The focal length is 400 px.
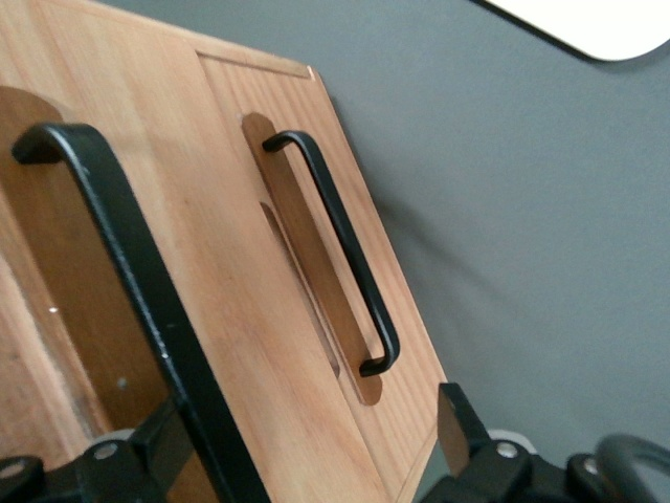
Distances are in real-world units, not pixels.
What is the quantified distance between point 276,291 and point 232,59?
144mm

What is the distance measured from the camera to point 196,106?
192 millimetres

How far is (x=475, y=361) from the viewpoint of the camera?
373 millimetres

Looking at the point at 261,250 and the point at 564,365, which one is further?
the point at 564,365

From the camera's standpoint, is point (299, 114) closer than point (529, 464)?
No

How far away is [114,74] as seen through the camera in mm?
158

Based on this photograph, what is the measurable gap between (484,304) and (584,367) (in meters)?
0.09

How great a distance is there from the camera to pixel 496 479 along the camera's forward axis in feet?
0.27

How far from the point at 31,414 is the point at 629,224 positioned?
35.5 centimetres

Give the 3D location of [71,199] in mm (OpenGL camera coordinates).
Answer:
(-88, 17, -131)

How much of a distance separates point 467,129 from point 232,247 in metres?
0.23

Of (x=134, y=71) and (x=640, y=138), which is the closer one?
(x=134, y=71)

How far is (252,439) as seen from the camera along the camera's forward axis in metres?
0.16

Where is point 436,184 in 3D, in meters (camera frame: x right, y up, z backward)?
(0.083, 0.058, -0.350)

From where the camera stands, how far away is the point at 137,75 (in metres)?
0.17

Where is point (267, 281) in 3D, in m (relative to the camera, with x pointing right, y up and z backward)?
(-0.036, -0.014, -0.198)

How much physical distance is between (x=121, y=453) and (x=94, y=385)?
0.04 m

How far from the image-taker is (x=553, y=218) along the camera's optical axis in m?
0.31

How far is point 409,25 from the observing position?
0.33m

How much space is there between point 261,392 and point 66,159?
0.12m

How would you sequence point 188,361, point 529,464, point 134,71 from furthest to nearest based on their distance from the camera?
1. point 134,71
2. point 188,361
3. point 529,464

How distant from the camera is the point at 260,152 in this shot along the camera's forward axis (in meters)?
0.23

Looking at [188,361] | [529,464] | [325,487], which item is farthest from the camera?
[325,487]
